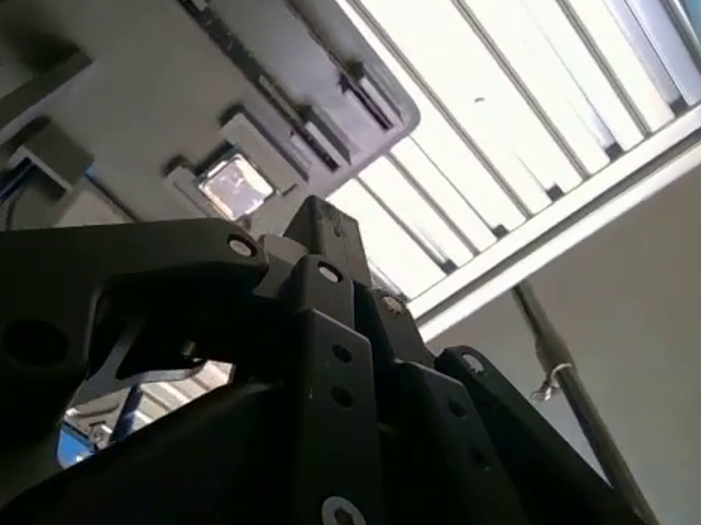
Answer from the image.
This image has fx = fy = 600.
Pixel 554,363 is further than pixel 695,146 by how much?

approximately 8.1 inches

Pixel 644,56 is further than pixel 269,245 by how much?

approximately 8.1 inches

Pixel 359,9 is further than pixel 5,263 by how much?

approximately 9.1 inches

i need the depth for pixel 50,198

approximately 11.8 inches

